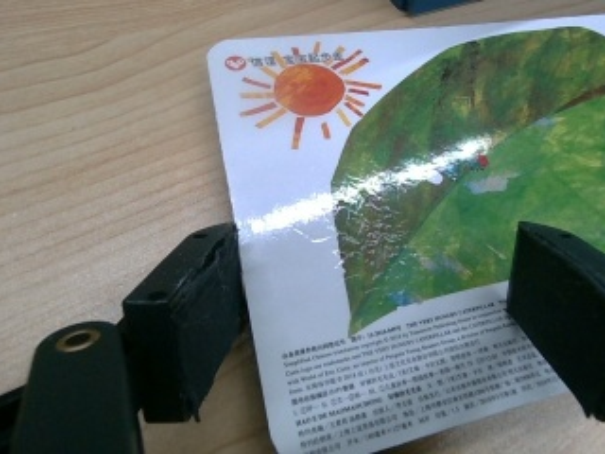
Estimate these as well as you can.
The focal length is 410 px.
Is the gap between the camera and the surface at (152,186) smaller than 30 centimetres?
Yes

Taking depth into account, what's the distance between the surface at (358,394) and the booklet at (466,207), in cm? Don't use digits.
Six centimetres

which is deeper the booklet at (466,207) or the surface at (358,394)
The booklet at (466,207)

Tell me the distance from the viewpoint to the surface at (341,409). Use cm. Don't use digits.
Eight centimetres

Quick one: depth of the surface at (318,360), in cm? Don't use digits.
Nine centimetres

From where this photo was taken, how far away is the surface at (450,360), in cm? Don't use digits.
Nine centimetres

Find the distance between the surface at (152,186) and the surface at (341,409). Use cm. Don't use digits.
Eight centimetres

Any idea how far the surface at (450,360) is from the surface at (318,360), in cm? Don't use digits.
Three centimetres

